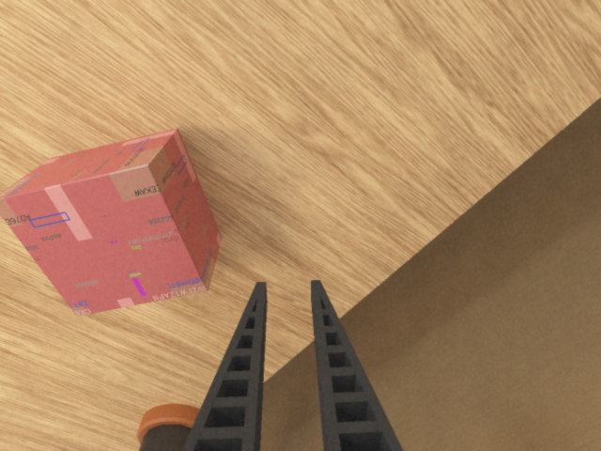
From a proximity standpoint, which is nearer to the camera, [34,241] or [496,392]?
[34,241]

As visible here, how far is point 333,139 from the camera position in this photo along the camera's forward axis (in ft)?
0.92

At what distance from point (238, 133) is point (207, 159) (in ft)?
0.10

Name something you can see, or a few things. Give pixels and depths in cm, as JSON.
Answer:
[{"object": "box", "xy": [117, 224], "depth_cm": 23.1}]

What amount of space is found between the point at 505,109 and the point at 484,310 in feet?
0.93

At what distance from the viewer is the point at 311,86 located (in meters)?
0.26

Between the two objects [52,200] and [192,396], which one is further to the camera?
[192,396]

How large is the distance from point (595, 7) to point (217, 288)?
0.35 metres

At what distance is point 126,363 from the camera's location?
0.40 metres

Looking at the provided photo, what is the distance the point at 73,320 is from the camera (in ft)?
1.21

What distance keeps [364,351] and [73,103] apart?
515 millimetres

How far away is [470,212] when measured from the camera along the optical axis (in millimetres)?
577

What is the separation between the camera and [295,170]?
292mm

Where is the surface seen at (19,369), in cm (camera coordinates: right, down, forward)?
(-30.6, 15.7, 40.3)

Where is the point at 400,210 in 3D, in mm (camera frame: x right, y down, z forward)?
(85, -12, 315)

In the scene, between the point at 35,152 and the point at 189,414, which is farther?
the point at 189,414

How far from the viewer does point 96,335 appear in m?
0.38

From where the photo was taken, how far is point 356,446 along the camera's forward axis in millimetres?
93
